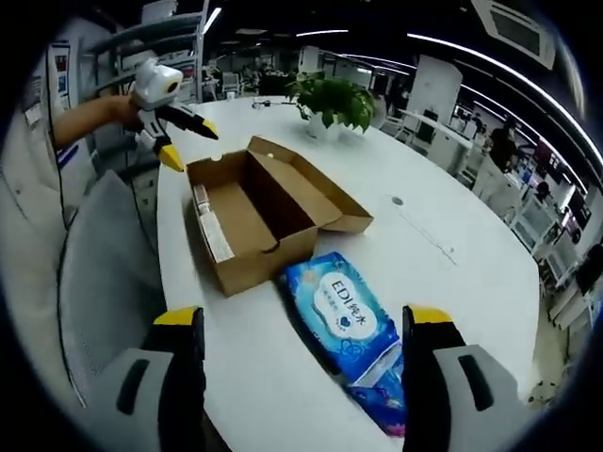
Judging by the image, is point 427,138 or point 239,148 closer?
point 239,148

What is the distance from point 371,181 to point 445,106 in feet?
18.178

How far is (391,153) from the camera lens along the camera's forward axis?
804mm

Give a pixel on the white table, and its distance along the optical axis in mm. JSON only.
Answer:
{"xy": [452, 254], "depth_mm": 394}

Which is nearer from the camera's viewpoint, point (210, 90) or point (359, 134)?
point (359, 134)

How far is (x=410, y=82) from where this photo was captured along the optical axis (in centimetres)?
399.5

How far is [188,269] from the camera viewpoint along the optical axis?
0.975ft

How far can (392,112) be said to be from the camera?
166.56 inches

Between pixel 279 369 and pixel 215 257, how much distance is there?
17.7cm

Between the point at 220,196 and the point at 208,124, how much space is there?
0.590ft

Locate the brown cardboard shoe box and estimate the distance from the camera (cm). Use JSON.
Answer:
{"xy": [247, 218], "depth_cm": 39.8}

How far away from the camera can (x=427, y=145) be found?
3.766 metres

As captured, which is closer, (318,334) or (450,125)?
(318,334)

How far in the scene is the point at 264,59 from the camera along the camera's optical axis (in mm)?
4603

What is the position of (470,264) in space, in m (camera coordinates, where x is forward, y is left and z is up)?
(0.375, -0.442, -0.111)

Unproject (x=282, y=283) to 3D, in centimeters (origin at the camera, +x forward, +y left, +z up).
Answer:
(30.8, 3.3, -9.9)

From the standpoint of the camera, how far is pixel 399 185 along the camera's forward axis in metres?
0.594

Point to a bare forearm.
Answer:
(89, 121)

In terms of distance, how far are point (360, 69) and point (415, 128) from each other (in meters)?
2.861

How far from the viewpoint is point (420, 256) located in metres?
0.381
